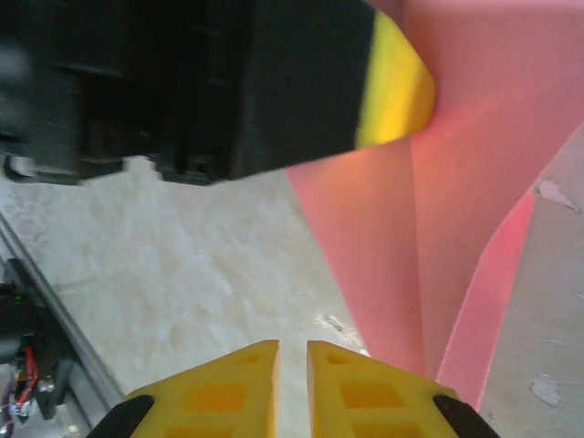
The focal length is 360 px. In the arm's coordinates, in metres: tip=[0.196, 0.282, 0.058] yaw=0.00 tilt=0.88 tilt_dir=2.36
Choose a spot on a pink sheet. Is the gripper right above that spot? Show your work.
Pink sheet: at (404, 214)
Where the gripper would land: (380, 332)
Offset right in the picture ≈ 0.011 m
Offset up in the picture ≈ 0.042 m
Picture right, in the arm's axes = (cos(yaw), sin(yaw)) = (cos(0.00), sin(0.00)) = (1.000, 0.000)
Picture up, in the arm's axes = (-sin(yaw), cos(yaw)) = (0.000, 1.000)
Move = offset right * picture right + offset up * picture up = 0.011 * (1.000, 0.000) + 0.042 * (0.000, 1.000) = (0.011, 0.042) m
New position = tip + move = (0.196, 0.282) + (0.011, 0.042) = (0.207, 0.324) m
Length of the move = sqrt(0.011^2 + 0.042^2) = 0.043 m
Lined up (within 0.02 m)? 0.043 >= 0.02, so no
